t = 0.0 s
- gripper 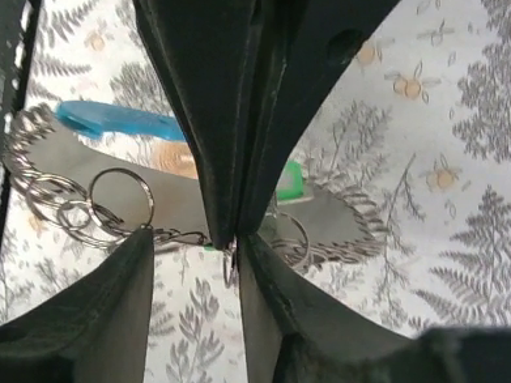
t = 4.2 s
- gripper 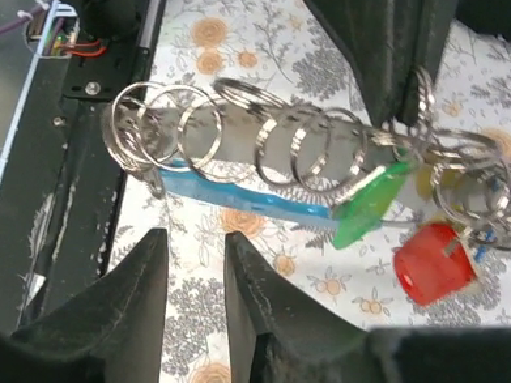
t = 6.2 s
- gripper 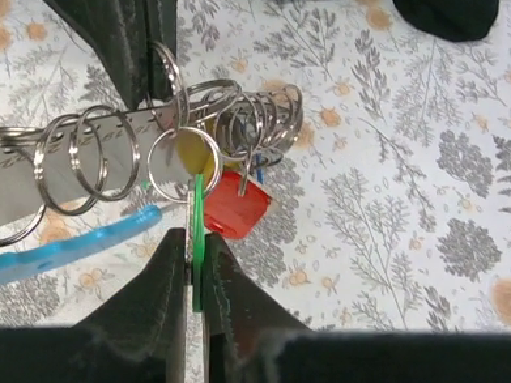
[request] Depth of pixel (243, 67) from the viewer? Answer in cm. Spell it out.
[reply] Fifty-two centimetres.
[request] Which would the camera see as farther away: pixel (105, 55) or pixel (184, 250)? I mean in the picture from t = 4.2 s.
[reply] Pixel (105, 55).
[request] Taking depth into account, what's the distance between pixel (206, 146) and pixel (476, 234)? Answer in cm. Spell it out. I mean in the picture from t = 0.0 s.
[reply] Twenty-seven centimetres.
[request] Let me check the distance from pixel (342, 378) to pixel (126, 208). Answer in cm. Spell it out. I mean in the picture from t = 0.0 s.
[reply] Twelve centimetres.
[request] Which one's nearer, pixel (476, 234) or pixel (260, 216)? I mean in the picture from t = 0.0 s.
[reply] Pixel (260, 216).
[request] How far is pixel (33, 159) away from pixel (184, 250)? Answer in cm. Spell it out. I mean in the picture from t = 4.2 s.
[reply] Eighteen centimetres.
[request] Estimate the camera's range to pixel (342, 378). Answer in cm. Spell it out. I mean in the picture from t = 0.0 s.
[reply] Five centimetres.
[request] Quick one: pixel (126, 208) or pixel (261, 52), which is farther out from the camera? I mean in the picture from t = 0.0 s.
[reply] Pixel (126, 208).
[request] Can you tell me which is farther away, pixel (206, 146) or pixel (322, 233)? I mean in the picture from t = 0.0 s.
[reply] Pixel (322, 233).
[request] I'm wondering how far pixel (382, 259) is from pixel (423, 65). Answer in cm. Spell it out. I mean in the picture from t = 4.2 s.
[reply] Thirty-four centimetres.
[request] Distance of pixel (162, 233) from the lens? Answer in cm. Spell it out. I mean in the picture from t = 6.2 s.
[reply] Forty-four centimetres.
